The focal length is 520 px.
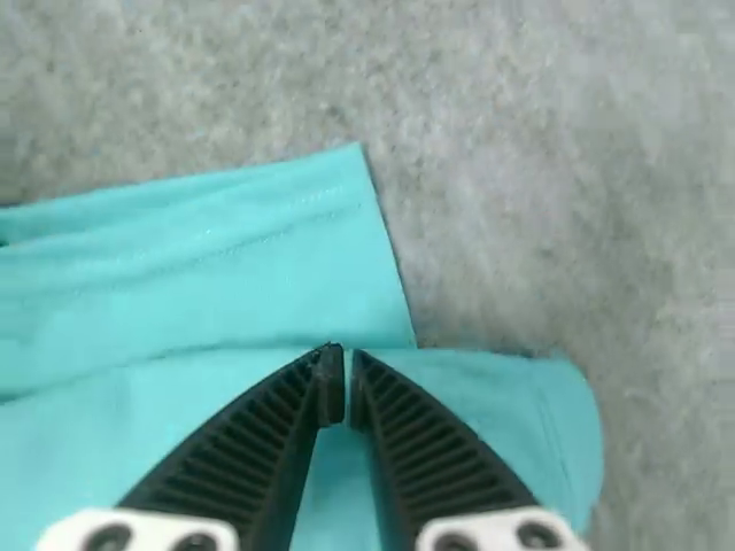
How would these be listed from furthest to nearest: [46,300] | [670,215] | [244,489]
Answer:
[670,215], [46,300], [244,489]

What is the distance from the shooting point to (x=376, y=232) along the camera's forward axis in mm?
158

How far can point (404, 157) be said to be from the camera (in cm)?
15.8

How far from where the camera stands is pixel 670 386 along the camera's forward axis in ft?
0.58

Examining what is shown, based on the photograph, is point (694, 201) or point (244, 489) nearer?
point (244, 489)

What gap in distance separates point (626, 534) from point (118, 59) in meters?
0.22

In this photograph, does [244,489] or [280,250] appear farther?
[280,250]

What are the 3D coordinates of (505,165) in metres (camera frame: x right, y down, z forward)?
(0.040, -0.035, 0.162)

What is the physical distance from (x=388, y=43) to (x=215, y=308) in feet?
0.31

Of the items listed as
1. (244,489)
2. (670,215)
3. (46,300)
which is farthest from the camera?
(670,215)

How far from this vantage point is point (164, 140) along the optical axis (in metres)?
0.15

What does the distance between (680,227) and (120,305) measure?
0.17m

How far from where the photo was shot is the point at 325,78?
152 millimetres

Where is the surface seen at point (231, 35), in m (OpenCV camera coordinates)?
(-0.042, -0.069, 0.148)

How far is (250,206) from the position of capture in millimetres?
152

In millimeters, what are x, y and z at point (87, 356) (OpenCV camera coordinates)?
(-80, 22, 143)

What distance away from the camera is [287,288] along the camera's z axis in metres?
0.16

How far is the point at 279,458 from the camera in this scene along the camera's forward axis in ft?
0.30

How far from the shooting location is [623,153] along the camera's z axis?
16.6 cm

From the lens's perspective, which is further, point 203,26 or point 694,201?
point 694,201

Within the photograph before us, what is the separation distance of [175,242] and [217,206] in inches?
0.63

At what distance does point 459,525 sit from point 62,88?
0.15m

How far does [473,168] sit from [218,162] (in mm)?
77
